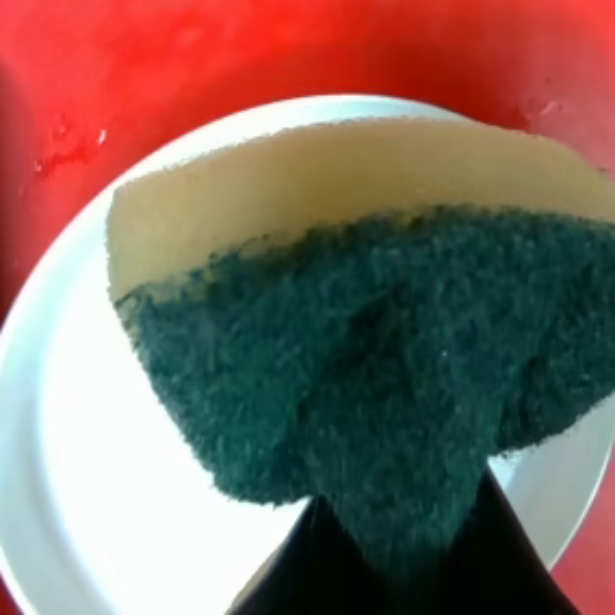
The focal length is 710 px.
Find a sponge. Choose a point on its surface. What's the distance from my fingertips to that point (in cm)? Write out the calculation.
Where the fingertips would meet: at (406, 475), depth ~ 9.5 cm
Sponge: at (395, 282), depth ~ 6.4 cm
Ahead = object depth - fingertip depth = 6.4 - 9.5 = -3.1 cm
Right of the fingertips ~ -0.1 cm
Down from the fingertips ~ -2.9 cm
Distance = sqrt(ahead**2 + right**2 + down**2) = sqrt((-3.1)**2 + (-0.1)**2 + (-2.9)**2) = 4.2 cm
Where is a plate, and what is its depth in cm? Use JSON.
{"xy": [120, 538], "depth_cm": 20.1}
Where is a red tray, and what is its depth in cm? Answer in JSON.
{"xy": [105, 9], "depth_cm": 17.6}
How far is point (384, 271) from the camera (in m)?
0.064
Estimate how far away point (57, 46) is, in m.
0.174
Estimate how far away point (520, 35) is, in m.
0.221
